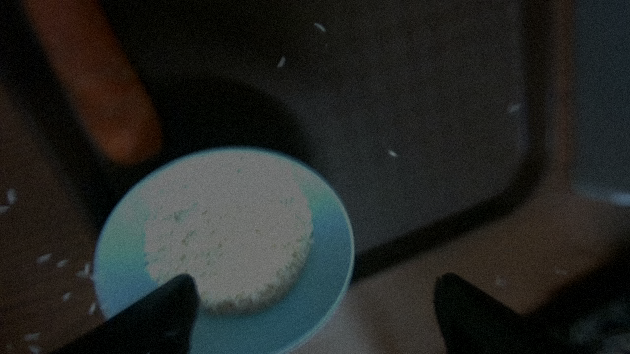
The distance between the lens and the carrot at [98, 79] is 13.4 cm.
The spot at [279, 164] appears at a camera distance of 14.8 cm.
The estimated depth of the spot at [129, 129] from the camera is 14.4 cm.
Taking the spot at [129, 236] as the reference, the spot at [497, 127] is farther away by 8.6 cm.
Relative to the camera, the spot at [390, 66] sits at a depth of 19.4 cm.
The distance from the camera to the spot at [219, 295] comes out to 18.8 cm.
